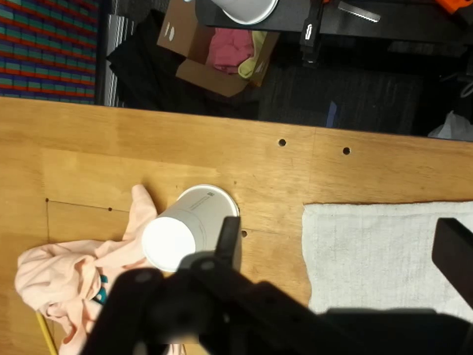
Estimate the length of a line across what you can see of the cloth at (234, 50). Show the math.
Physical span ≈ 15.2 cm
Endpoints: (209, 46), (253, 54)
Span in pixels = √((253 - 209)² + (54 - 46)²) = 45 px
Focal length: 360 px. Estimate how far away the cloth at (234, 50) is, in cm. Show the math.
Depth = focal length × physical span / span in pixels = 360 × 15.2 / 45 = 121.6 cm
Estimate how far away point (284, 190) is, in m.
0.48
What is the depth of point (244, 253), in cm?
50.1
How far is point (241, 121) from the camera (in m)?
0.48
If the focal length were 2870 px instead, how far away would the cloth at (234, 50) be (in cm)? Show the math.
Depth = focal length × physical span / span in pixels = 2870 × 15.2 / 45 = 969.4 cm
